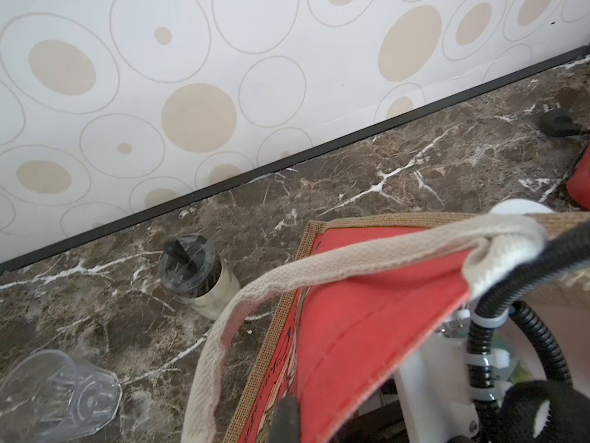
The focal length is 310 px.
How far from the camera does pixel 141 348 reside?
1.291ft

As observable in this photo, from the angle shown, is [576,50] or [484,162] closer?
[484,162]

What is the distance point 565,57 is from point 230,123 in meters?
0.64

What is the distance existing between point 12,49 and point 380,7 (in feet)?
1.39

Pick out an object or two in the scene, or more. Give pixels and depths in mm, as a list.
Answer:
- black-topped shaker (193, 274): 314 mm

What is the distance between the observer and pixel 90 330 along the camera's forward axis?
414 millimetres

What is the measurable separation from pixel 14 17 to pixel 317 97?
35.4cm

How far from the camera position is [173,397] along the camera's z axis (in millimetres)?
361

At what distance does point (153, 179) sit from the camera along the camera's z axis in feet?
1.62

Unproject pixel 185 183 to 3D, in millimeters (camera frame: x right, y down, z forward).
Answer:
(-183, -59, 521)

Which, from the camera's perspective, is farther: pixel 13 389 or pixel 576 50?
pixel 576 50

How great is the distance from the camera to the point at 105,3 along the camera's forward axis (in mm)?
320

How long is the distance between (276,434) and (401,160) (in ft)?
1.57

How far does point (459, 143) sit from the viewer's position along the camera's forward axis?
50.2cm

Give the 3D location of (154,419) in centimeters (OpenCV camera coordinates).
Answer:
(-16.5, 21.9, 35.2)

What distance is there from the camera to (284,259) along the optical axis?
0.43 metres

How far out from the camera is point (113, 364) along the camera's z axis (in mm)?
389

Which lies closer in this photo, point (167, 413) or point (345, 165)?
point (167, 413)
